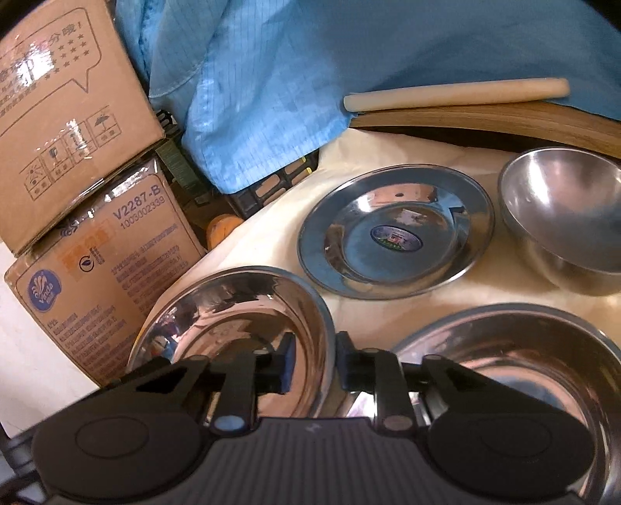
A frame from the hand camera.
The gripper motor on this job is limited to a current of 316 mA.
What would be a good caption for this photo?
A black gripper reaches over shiny metal dishes on a cream cloth, beside stacked cardboard boxes.
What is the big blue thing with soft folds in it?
It is a piece of blue fabric.
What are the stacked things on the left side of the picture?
Cardboard boxes
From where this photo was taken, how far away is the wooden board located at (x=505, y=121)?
17.6 cm.
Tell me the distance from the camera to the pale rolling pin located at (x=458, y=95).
20.5 cm.
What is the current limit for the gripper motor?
The gripper motor is limited to 316 mA.
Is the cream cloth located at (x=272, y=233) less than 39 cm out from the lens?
Yes.
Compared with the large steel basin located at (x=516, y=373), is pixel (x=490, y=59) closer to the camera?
No.
